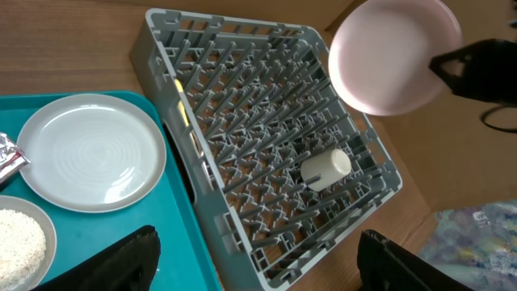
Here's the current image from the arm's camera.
- the teal tray at pixel <89, 231> depth value: 35 cm.
- jaw tip to the foil wrapper at pixel <13, 160> distance: 36 cm.
- the small grey-white bowl at pixel <13, 203> forward separation from the jaw tips along the approach axis: 16 cm.
- left or right from the fingertips to the small grey-white bowl at pixel <13, 203>: Left.
- the teal tray at pixel <89, 231> L-R distance from jaws: 23 cm left.
